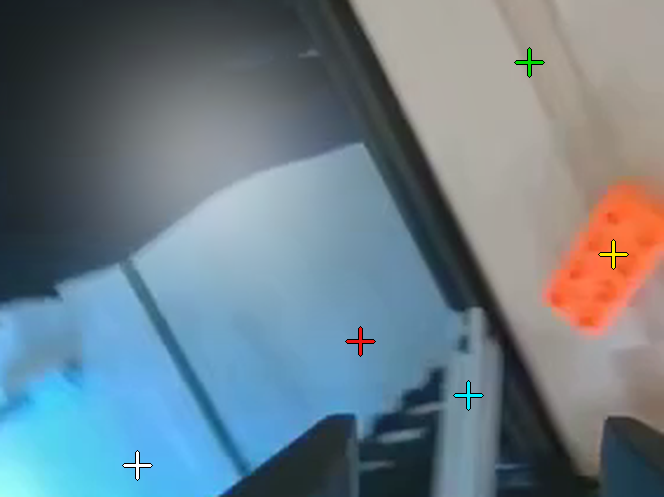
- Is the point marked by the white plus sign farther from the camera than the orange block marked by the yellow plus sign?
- Yes.
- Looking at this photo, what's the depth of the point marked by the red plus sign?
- 154.5 cm.
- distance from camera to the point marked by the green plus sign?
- 33.3 cm.
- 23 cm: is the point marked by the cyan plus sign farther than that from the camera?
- Yes.
